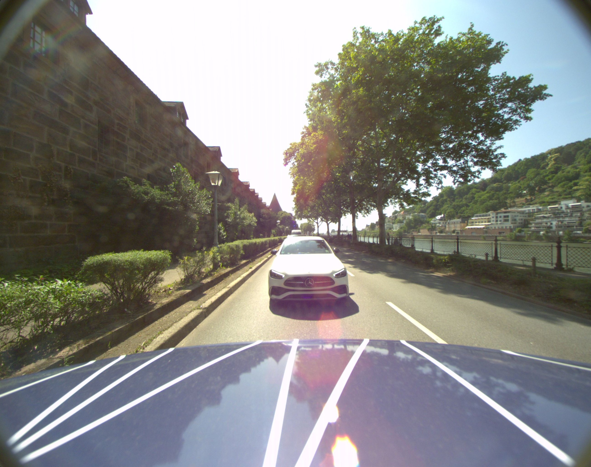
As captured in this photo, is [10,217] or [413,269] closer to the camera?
[10,217]

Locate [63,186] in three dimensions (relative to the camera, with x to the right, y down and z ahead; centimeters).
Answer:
(-778, -164, 692)

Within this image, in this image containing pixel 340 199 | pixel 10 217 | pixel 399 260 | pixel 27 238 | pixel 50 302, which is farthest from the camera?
pixel 340 199

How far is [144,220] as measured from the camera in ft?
28.9

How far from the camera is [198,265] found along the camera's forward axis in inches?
212

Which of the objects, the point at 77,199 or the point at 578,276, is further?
the point at 578,276

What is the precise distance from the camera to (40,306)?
2198 mm

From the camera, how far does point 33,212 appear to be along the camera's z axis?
6146 mm

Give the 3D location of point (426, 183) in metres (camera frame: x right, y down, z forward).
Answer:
(13.80, -5.57, 22.05)

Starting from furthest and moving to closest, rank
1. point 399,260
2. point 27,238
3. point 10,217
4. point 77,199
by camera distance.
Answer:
1. point 399,260
2. point 77,199
3. point 27,238
4. point 10,217

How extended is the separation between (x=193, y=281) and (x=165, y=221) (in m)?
6.04

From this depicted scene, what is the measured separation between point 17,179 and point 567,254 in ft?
59.3

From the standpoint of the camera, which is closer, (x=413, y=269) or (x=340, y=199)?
(x=413, y=269)

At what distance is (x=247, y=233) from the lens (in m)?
25.2

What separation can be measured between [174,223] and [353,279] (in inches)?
360

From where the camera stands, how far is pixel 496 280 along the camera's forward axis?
619 centimetres

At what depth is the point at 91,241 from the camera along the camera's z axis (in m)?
7.62

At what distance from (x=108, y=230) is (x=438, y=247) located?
1881cm

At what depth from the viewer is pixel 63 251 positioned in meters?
6.94

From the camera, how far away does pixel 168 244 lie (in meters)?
9.87

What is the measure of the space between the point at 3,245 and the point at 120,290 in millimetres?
5774

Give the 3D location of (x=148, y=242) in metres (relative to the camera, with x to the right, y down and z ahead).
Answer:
(-6.16, 0.30, 8.64)

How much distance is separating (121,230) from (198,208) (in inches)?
165
